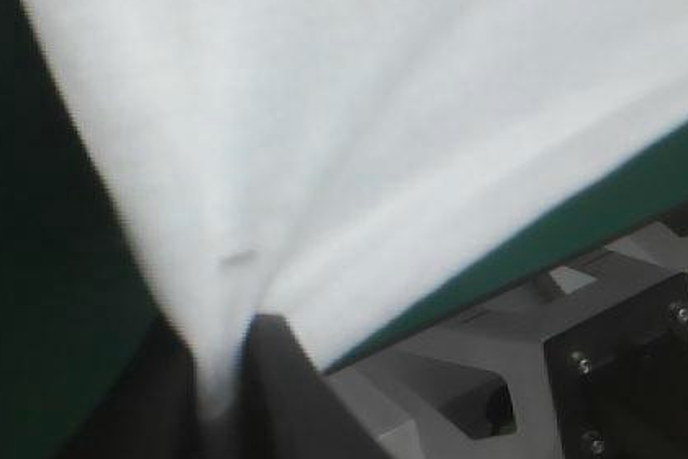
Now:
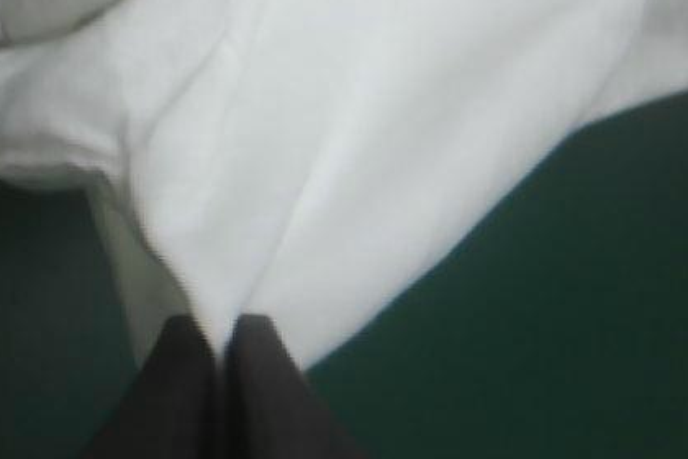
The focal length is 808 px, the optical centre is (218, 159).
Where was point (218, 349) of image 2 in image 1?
on the gripper
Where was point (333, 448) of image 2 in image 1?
on the gripper
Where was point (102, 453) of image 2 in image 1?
on the gripper
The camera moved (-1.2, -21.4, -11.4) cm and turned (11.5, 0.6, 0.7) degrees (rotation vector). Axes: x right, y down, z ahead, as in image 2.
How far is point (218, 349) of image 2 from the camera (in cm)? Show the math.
In image 1: it moves with the camera, so can't triangulate
Depth by eye ≈ 10.6 cm
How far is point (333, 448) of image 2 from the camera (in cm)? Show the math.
In image 1: it moves with the camera, so can't triangulate
Depth by eye ≈ 8.2 cm
